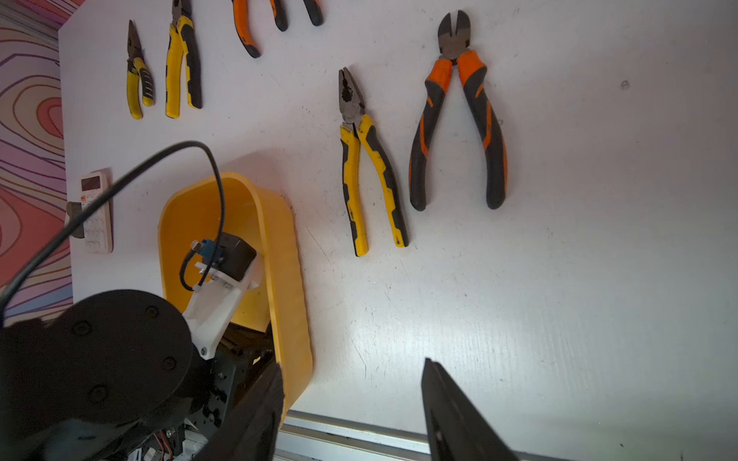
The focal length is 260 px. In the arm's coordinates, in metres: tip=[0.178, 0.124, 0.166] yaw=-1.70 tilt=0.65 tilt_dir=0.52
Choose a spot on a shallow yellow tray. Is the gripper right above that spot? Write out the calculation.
Shallow yellow tray: at (185, 221)
Where the gripper would land: (431, 296)
Gap right in the picture: about -0.301 m
Gap up in the picture: about 0.070 m
Picture right, in the arm's axes = (cos(yaw), sin(yaw)) = (cos(-1.70), sin(-1.70)) = (-0.129, -0.992)
Picture up, in the arm's axes = (-sin(yaw), cos(yaw)) = (0.992, -0.129)
Move = gap right * picture right + gap up * picture up = -0.301 * (-0.129, -0.992) + 0.070 * (0.992, -0.129) = (0.108, 0.290) m
Goal = tip + move = (0.178, 0.124) + (0.108, 0.290) = (0.286, 0.414) m
Length of the move = sqrt(0.108^2 + 0.290^2) = 0.309 m
Lined up (within 0.02 m)? 0.309 >= 0.02, so no
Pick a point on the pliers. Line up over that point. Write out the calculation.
Pliers: at (357, 128)
Where the gripper would land: (431, 296)
Gap right in the picture: about -0.066 m
Gap up in the picture: about 0.150 m
Picture right, in the arm's axes = (cos(yaw), sin(yaw)) = (cos(-1.70), sin(-1.70)) = (-0.129, -0.992)
Picture up, in the arm's axes = (-sin(yaw), cos(yaw)) = (0.992, -0.129)
Move = gap right * picture right + gap up * picture up = -0.066 * (-0.129, -0.992) + 0.150 * (0.992, -0.129) = (0.157, 0.046) m
Goal = tip + move = (0.178, 0.124) + (0.157, 0.046) = (0.335, 0.170) m
Length of the move = sqrt(0.157^2 + 0.046^2) = 0.164 m
Lined up before moving (within 0.02 m)? 0.164 >= 0.02, so no
